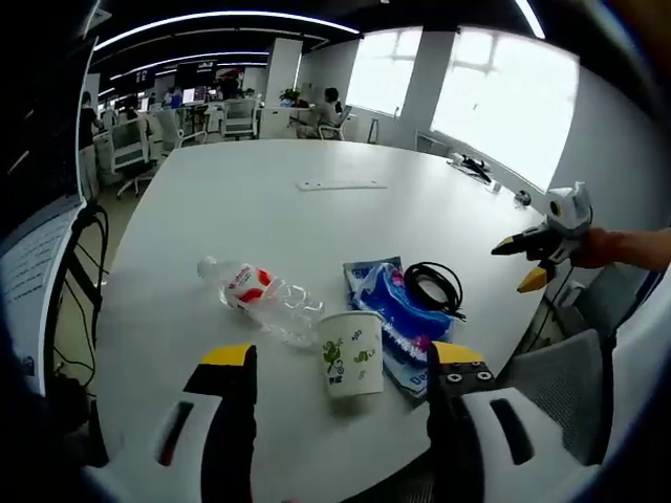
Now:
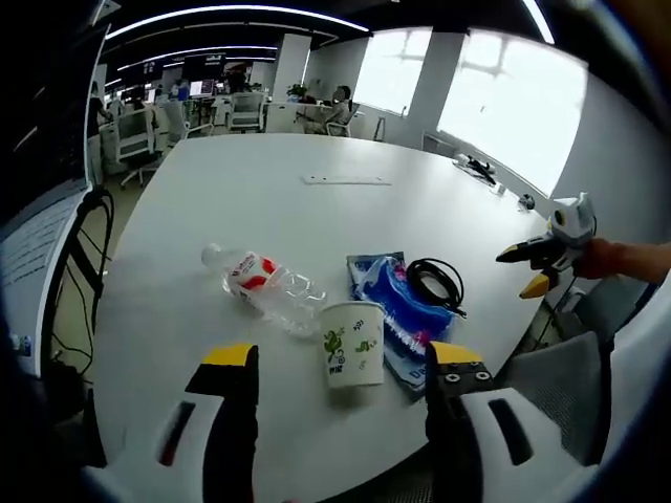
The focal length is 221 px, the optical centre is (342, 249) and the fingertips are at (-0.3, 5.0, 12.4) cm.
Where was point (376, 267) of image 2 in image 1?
[373, 274]
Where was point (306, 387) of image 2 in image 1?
[306, 396]
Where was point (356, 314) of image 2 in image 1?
[355, 324]
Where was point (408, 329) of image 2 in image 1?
[407, 335]
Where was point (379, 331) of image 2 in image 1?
[377, 340]
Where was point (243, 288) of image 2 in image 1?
[240, 301]
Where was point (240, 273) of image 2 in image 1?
[236, 285]
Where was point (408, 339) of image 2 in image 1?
[407, 345]
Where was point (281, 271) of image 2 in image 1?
[277, 283]
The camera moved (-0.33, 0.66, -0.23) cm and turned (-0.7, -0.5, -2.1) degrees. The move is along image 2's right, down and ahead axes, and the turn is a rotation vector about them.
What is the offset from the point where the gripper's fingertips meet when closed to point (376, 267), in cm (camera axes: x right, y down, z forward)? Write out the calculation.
In image 1: (373, 274)
Lens distortion: small
Without the rotation = (373, 274) rotated by (0.7, 0.5, 2.1) degrees = (374, 272)
Disparity in y = 272 - 267 = 5 px, too small to triangulate
Estimated depth ≈ 29.5 cm
Right of the camera ≈ 4.7 cm
Down from the camera ≈ 2.4 cm
Offset = (right, down, depth) - fingertips = (4.7, 2.4, 29.5) - (-0.3, 5.0, 12.4) = (5.0, -2.6, 17.1) cm
Would the fingertips close on that exact spot? no
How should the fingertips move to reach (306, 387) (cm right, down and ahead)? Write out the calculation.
In image 1: (306, 396)
Lens distortion: too large to triangulate
Estimated depth ≈ 19.5 cm
Right of the camera ≈ -3.7 cm
Down from the camera ≈ 14.2 cm
Offset = (right, down, depth) - fingertips = (-3.7, 14.2, 19.5) - (-0.3, 5.0, 12.4) = (-3.4, 9.2, 7.1) cm
Would the fingertips close on that exact spot? no
